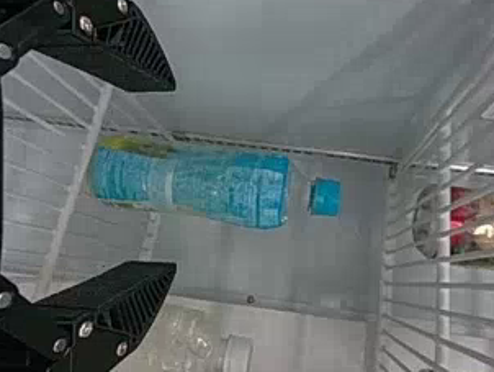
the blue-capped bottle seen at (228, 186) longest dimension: 8 inches
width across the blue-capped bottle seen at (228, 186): 2 inches
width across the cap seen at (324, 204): 1 inch
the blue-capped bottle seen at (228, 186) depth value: 11 inches
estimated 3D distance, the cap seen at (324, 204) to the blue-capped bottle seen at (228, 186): 3 inches
